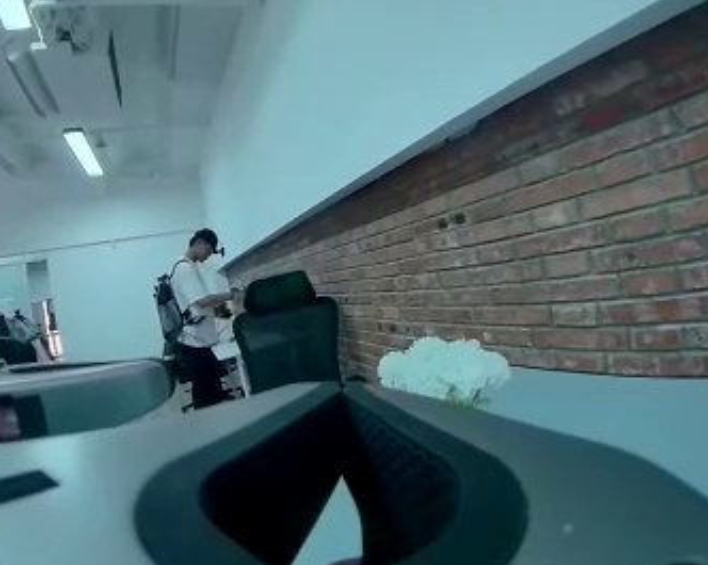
Need to know if pixel 152,331 is further from the camera than pixel 201,47.

Yep.

Need to know if pixel 574,5 is further from the camera than pixel 429,331.

Nope.

Need to know if pixel 359,212 is further from the camera than pixel 429,291.

Yep.

Please tell me the depth of pixel 308,126 as seen from the camera.

130 cm.

